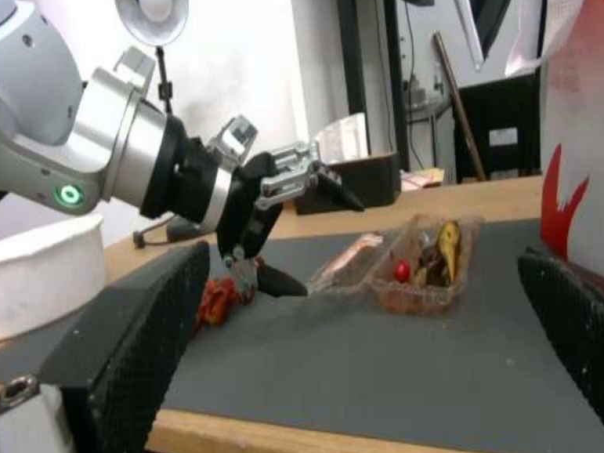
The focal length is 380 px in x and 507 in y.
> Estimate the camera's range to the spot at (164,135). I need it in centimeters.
I'd estimate 34.9 cm.
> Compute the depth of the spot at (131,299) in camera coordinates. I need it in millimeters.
94 mm, roughly.
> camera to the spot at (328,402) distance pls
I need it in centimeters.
Around 30.3 cm.
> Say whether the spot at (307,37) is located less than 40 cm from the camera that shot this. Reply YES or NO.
NO
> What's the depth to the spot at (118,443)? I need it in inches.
The camera is 3.1 in from the spot at (118,443).
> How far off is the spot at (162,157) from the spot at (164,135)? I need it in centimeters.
approx 1.5 cm
